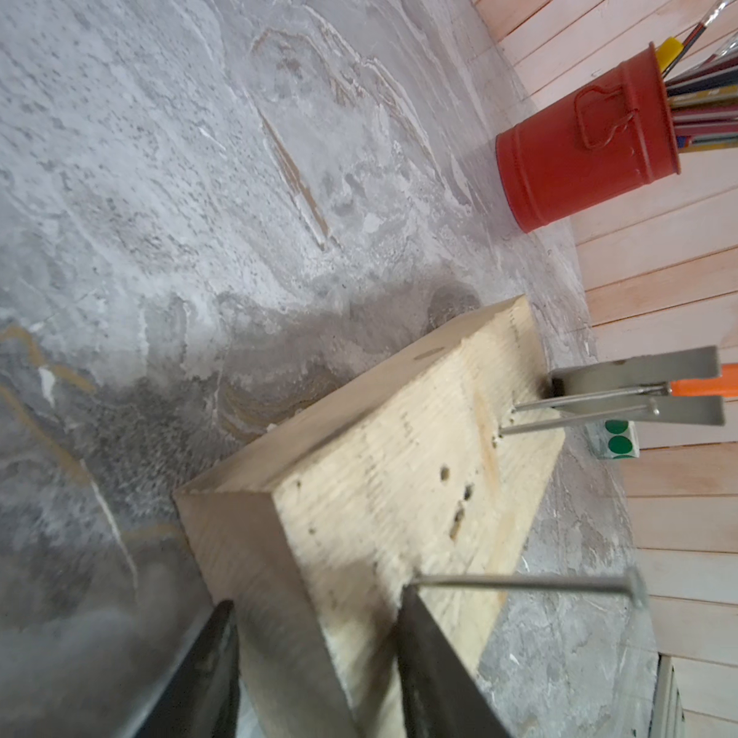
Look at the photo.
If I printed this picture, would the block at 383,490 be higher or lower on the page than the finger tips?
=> higher
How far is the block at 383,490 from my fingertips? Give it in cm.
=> 3.0
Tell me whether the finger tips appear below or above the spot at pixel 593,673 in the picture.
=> above
